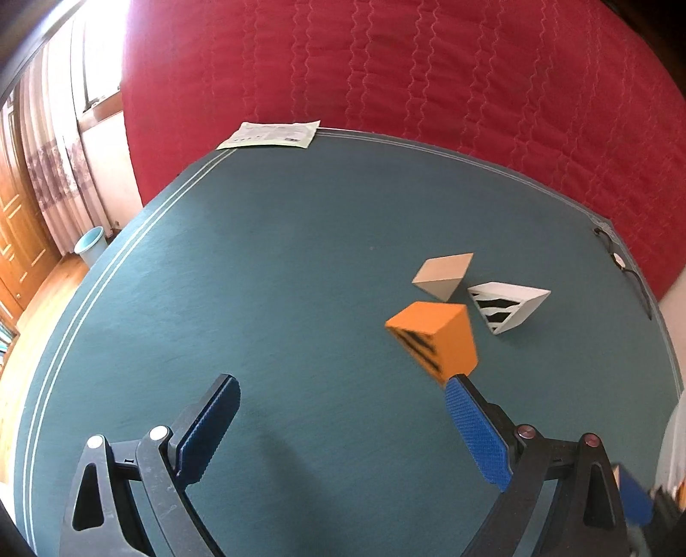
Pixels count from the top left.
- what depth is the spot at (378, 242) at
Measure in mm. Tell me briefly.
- The camera sees the spot at (378, 242) at a depth of 206 millimeters.
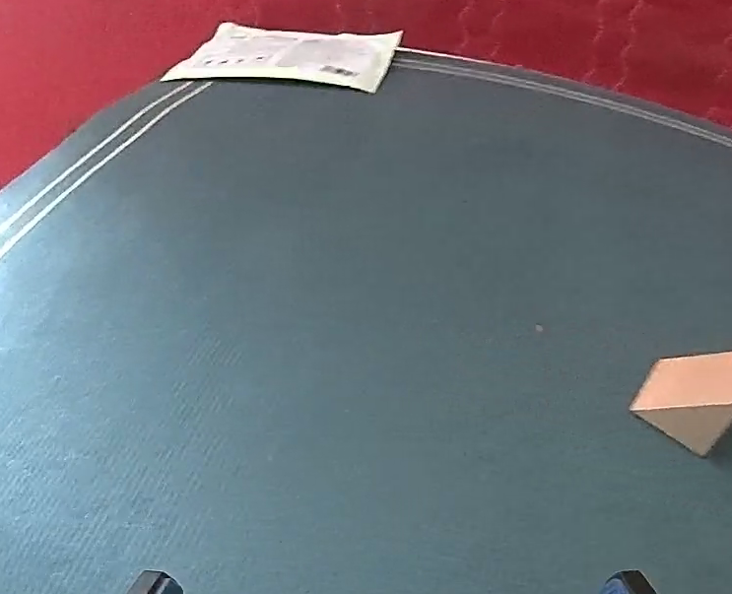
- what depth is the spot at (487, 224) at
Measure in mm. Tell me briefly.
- The camera sees the spot at (487, 224) at a depth of 252 millimeters.
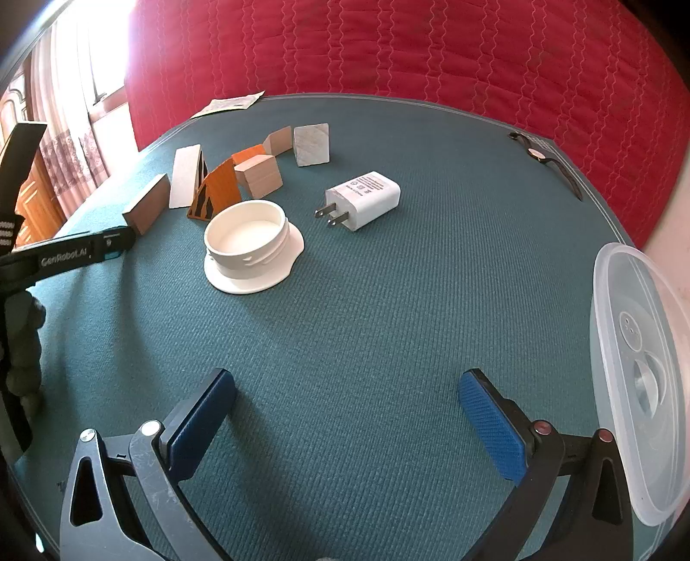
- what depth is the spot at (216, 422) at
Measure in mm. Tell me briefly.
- The camera sees the spot at (216, 422) at a depth of 85 millimeters.
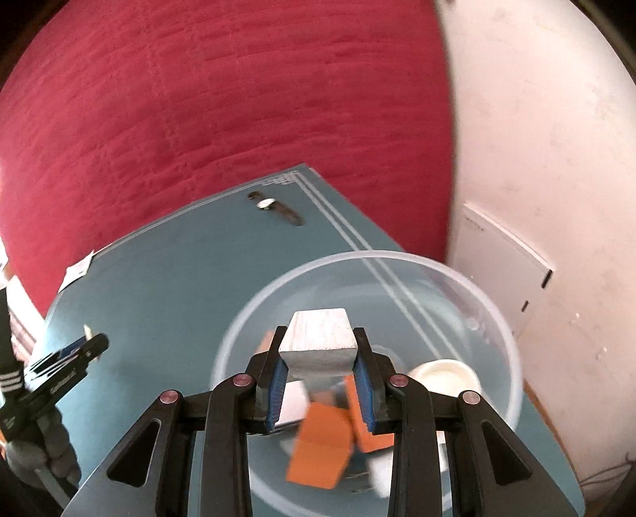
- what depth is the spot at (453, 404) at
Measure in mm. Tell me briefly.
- The camera sees the spot at (453, 404) at a depth of 64 millimeters.
